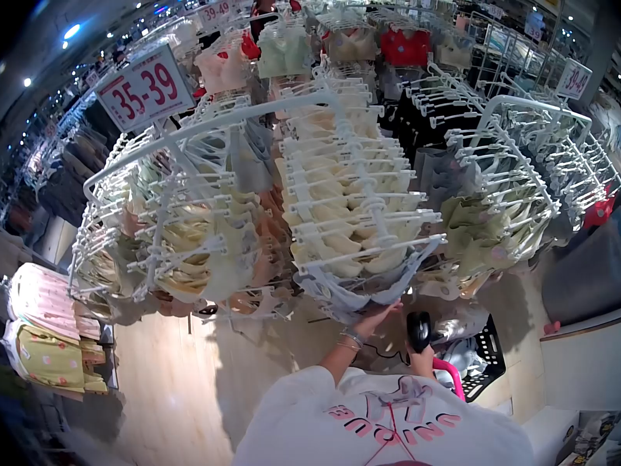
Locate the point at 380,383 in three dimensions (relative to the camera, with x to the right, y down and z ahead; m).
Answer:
(0.147, 0.325, 0.426)

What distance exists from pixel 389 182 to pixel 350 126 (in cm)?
15.2

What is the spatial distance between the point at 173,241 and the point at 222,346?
1.131 m

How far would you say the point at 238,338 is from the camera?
4.709ft

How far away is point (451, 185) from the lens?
0.543 meters

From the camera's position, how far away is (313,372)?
449 mm

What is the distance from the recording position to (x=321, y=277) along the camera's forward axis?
42.1 cm

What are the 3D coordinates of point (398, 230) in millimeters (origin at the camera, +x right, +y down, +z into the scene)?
(187, -7, 485)

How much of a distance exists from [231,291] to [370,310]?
1.109ft

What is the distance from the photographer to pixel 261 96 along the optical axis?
4.869 ft

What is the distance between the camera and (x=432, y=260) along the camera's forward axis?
101.2 cm

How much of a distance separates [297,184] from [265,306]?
486mm

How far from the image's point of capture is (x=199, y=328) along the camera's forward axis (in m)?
1.476

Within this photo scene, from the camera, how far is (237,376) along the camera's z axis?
131.0cm

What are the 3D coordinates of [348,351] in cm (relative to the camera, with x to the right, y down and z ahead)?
(8.1, 26.3, 48.1)

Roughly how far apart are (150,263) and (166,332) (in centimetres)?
158.5

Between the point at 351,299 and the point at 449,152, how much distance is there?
0.436m

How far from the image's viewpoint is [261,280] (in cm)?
83.0
